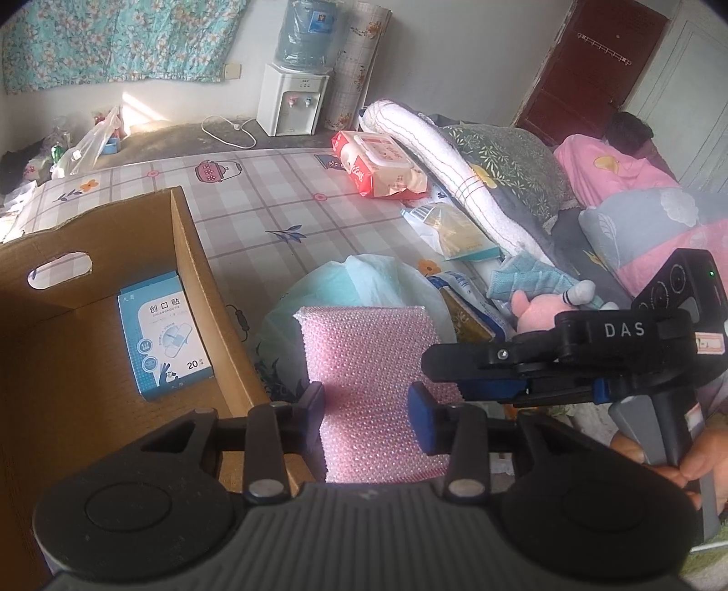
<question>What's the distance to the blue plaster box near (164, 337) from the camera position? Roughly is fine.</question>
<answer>27 cm.</answer>
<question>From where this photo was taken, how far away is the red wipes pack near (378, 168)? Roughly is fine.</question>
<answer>49 cm.</answer>
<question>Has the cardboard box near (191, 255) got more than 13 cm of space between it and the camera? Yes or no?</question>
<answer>Yes.</answer>
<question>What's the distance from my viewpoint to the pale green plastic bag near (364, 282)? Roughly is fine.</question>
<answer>26 cm.</answer>
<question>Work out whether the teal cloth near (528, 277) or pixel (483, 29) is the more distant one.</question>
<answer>Pixel (483, 29).</answer>
